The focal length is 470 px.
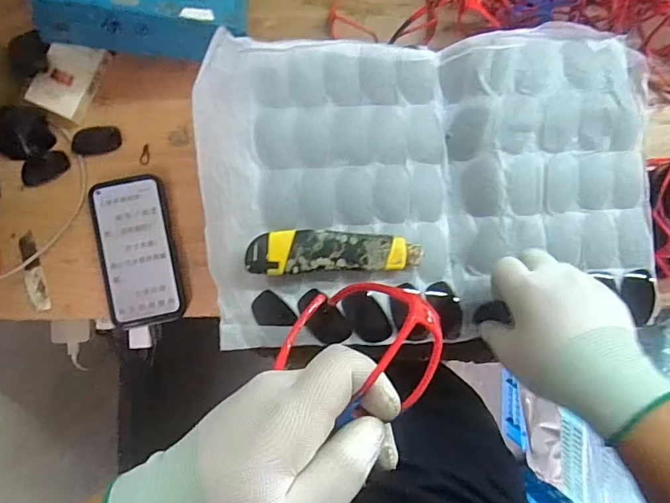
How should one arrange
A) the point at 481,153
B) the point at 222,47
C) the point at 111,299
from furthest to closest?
1. the point at 111,299
2. the point at 481,153
3. the point at 222,47

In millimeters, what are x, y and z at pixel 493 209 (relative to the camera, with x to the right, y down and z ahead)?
(151, -40, 445)

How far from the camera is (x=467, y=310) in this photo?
1.456 feet

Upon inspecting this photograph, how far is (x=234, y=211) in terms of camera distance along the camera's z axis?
0.418 meters

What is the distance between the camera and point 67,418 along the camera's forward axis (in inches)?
34.01

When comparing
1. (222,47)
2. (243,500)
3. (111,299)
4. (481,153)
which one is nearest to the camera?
(243,500)

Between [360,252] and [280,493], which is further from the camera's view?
[360,252]

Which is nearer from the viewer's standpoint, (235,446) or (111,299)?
(235,446)

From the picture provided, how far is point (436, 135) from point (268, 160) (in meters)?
0.166

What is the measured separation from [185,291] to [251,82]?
24.3 cm

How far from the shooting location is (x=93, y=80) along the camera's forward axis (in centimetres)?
52.2

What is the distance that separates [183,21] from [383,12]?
0.797 feet

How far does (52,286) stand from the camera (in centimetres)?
51.9

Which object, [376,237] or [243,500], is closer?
[243,500]

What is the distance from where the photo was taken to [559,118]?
0.445 metres

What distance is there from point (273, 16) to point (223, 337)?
385 mm

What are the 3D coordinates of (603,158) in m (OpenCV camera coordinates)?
(0.262, -0.090, 0.455)

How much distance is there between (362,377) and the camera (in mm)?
218

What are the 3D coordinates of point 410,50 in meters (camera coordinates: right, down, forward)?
(0.072, -0.193, 0.448)

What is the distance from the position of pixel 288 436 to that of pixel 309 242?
22.6 cm

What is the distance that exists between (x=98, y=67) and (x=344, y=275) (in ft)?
1.212

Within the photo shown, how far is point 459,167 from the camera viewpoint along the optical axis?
45.9cm

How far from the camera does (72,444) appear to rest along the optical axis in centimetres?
87.8
